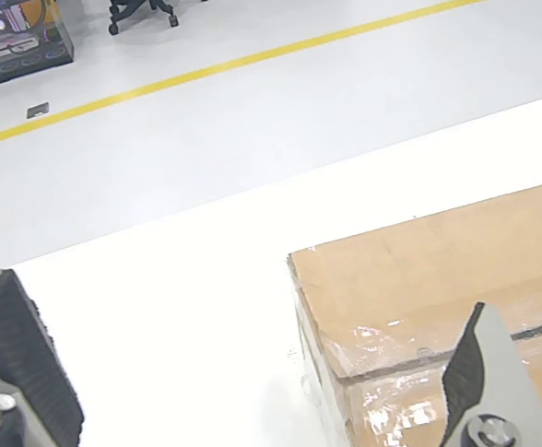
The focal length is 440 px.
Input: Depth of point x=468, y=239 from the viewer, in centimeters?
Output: around 30.4 cm
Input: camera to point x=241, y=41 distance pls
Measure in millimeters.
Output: around 2536 mm
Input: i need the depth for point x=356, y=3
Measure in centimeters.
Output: around 272.3 cm
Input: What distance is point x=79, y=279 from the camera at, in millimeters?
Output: around 575 mm
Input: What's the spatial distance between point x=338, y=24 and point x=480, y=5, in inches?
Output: around 30.1 in
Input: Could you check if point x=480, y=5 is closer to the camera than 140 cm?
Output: nope
